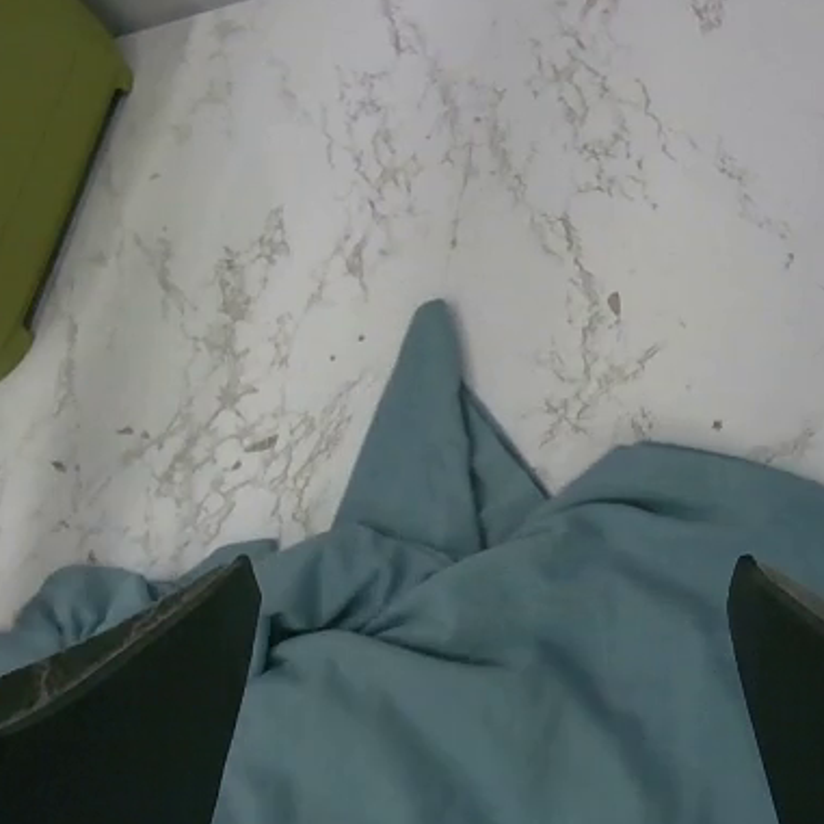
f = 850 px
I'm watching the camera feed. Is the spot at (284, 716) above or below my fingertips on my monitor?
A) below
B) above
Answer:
A
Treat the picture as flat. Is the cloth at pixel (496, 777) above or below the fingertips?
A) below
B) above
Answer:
A
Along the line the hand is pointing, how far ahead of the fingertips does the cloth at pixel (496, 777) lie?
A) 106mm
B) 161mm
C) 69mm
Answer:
C
